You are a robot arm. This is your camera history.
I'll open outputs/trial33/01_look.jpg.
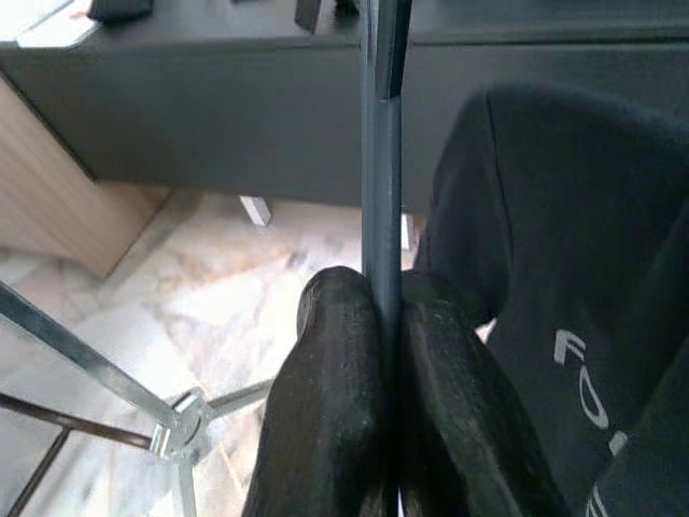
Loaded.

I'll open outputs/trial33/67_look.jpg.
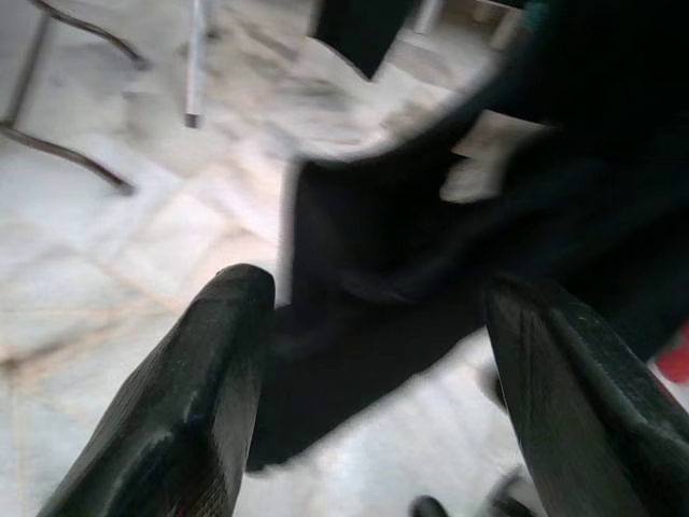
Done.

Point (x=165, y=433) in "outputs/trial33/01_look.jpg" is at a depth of 50.7 centimeters.
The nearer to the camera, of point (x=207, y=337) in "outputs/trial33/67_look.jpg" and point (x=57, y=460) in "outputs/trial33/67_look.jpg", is point (x=207, y=337) in "outputs/trial33/67_look.jpg".
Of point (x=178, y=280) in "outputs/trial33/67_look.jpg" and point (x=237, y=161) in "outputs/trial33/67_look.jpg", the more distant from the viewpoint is point (x=237, y=161) in "outputs/trial33/67_look.jpg".
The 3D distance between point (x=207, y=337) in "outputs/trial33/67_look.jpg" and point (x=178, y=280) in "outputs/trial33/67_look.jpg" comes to 84.5 centimeters.
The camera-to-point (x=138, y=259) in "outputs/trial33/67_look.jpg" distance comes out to 85.0 centimeters.
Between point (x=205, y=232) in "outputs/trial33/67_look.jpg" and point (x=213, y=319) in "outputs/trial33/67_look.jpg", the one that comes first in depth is point (x=213, y=319) in "outputs/trial33/67_look.jpg".
